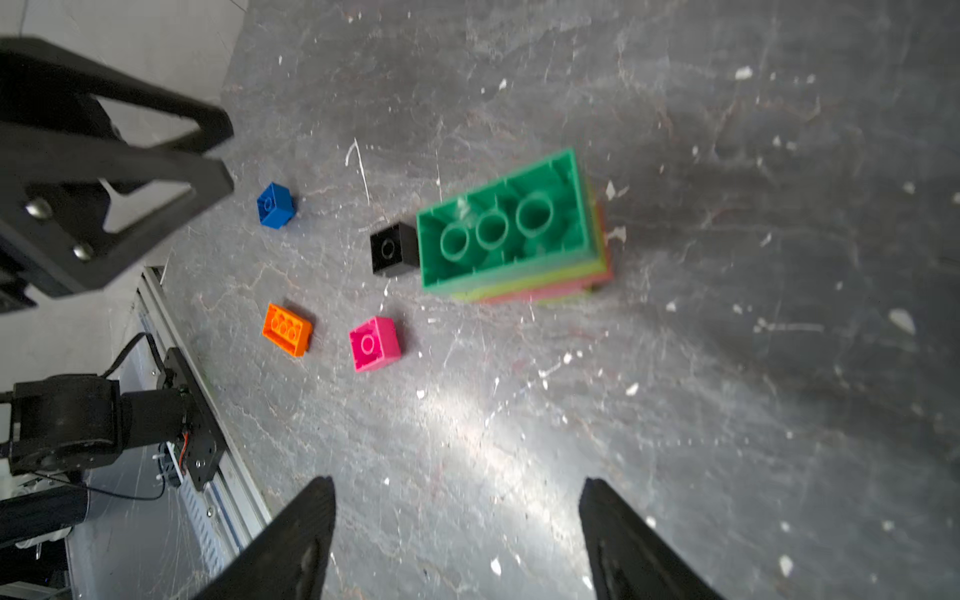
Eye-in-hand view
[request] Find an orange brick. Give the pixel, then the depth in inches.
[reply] <286, 329>, 13 inches
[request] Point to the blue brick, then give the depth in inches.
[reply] <276, 205>, 13 inches
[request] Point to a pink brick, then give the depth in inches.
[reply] <374, 342>, 10 inches
